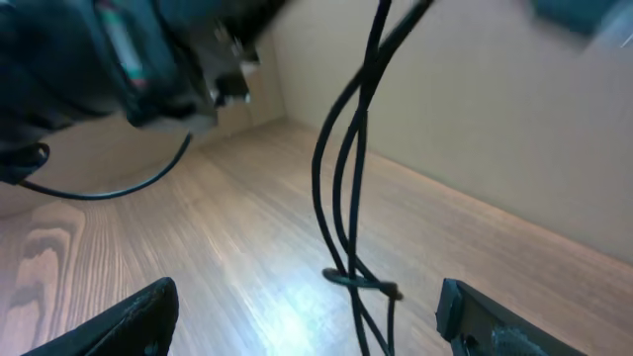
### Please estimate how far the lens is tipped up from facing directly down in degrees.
59°

